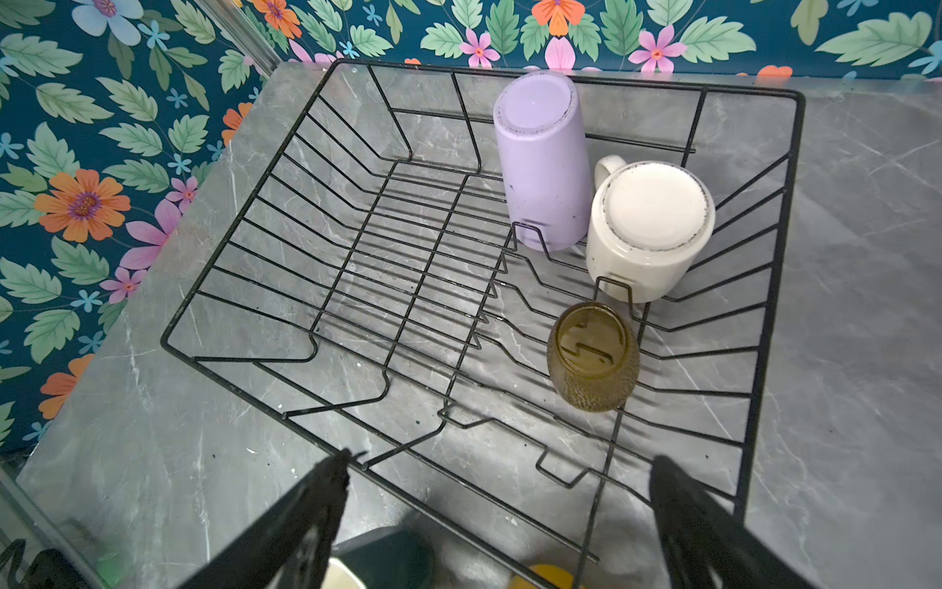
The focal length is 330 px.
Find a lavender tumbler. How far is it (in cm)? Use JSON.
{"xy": [537, 115], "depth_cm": 22.4}
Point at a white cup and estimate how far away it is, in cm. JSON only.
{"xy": [652, 222], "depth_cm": 23.0}
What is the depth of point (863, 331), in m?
0.27
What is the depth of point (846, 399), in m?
0.26
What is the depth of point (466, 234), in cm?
39.3
